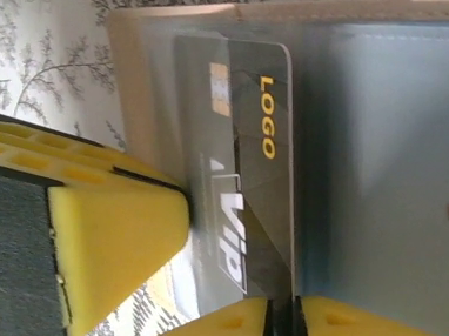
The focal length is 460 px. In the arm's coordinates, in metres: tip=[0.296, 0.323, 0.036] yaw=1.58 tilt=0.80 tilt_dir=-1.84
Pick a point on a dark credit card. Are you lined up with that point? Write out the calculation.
Dark credit card: at (246, 167)
Going straight down, the gripper lands at: (284, 317)
Gap right in the image: about -0.012 m
Gap up in the image: about 0.029 m
Image right, in the arm's axes = (cos(yaw), sin(yaw)) = (cos(1.58), sin(1.58)) = (-0.009, 1.000)
Image up, in the arm's axes = (-sin(yaw), cos(yaw)) = (-1.000, -0.009)
Move = gap right * image right + gap up * image up = -0.012 * (-0.009, 1.000) + 0.029 * (-1.000, -0.009) = (-0.029, -0.012) m
Target = tip + move = (0.296, 0.323) + (-0.029, -0.012) = (0.267, 0.311) m
Distance to move = sqrt((-0.029)^2 + (-0.012)^2) = 0.031 m
Lined up (within 0.02 m)? 0.031 >= 0.02, so no
